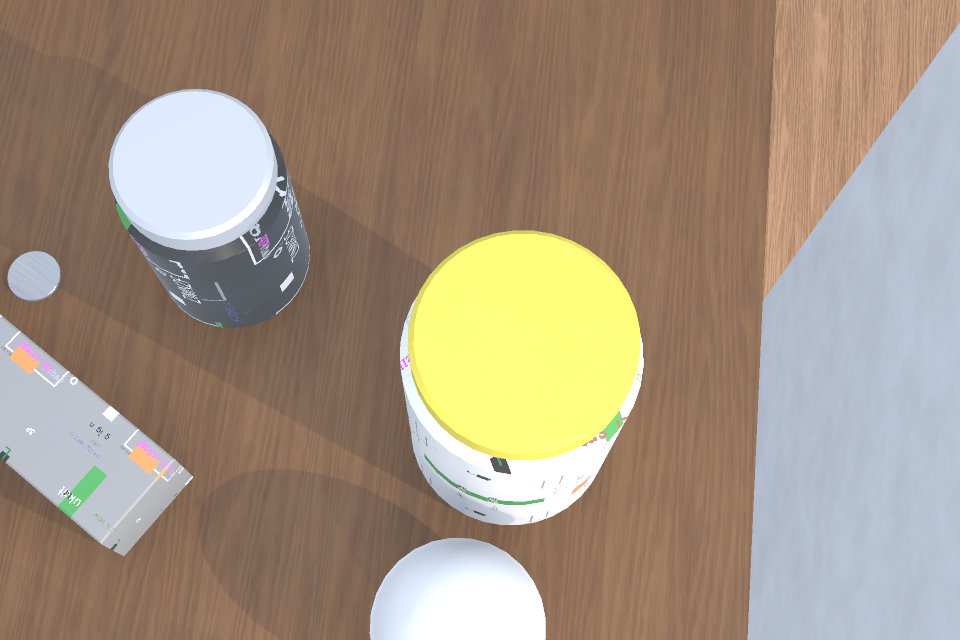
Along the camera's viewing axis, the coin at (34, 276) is 0.573 m out.
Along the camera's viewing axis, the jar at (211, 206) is 0.471 m out.
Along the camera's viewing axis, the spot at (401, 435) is 0.556 m out.
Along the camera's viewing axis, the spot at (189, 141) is 0.479 m out.
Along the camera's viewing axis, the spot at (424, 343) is 0.426 m out.
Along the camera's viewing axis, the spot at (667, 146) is 0.598 m out.
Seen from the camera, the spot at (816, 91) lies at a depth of 1.660 m.
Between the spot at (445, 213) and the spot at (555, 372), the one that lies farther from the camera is the spot at (445, 213).
